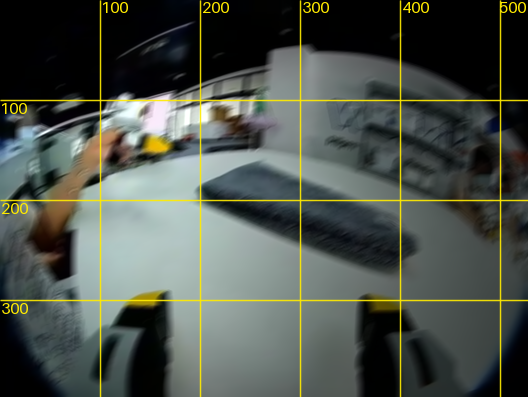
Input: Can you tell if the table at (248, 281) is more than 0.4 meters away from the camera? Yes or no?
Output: No.
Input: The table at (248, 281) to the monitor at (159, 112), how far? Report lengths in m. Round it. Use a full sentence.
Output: The table at (248, 281) and the monitor at (159, 112) sit about 1.0 meters from each other.
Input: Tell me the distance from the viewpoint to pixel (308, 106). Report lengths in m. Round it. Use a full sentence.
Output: The camera is separated from pixel (308, 106) by 2.3 meters.
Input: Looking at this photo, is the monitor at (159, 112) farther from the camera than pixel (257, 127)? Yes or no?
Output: No.
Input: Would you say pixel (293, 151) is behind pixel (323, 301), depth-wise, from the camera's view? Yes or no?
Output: Yes.
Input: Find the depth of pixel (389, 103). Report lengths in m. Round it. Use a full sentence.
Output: The camera sees pixel (389, 103) at a depth of 1.7 meters.
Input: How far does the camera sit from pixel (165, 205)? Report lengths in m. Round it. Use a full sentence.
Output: Relative to the camera, pixel (165, 205) sits at a depth of 0.3 meters.
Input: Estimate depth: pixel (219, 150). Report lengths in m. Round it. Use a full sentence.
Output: Seen from the camera, pixel (219, 150) lies at a depth of 2.4 meters.
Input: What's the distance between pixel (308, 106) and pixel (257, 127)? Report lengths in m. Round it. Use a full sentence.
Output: A straight line from pixel (308, 106) to pixel (257, 127) would be 0.9 meters long.
